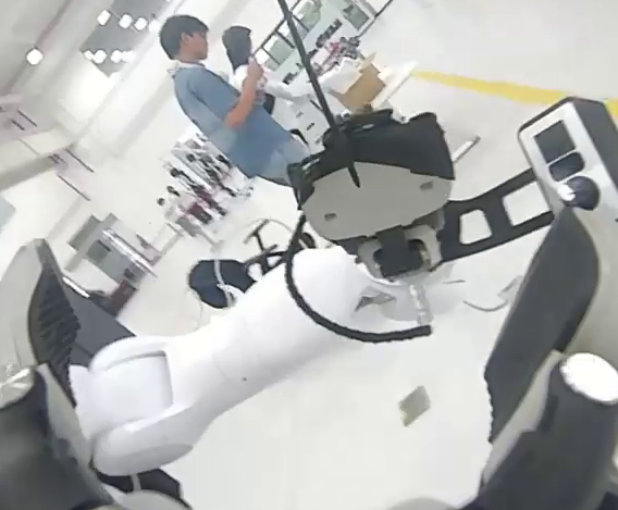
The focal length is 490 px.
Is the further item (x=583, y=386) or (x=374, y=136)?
(x=374, y=136)

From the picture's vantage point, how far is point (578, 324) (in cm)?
8.1

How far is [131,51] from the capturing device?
6.942 m

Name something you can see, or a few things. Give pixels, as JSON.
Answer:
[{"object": "tie", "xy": [289, 9]}]

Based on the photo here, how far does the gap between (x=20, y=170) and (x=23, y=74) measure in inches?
59.87

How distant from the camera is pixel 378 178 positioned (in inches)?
7.55

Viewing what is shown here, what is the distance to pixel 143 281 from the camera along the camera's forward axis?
21.917ft

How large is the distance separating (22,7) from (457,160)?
20.333 feet

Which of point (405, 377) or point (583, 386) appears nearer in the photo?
point (583, 386)

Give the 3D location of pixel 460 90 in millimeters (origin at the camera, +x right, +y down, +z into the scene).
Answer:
(1134, -1258, 3590)

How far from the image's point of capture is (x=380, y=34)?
654.3 centimetres

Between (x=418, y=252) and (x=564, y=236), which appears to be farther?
(x=418, y=252)

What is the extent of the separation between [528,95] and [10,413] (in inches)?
121.54

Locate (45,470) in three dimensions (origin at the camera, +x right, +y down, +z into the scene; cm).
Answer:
(-3.8, 3.0, 7.1)

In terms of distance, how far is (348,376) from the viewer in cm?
228.0

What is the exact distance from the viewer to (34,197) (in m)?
6.924

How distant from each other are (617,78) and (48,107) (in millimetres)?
7509

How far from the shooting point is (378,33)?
662.4 centimetres
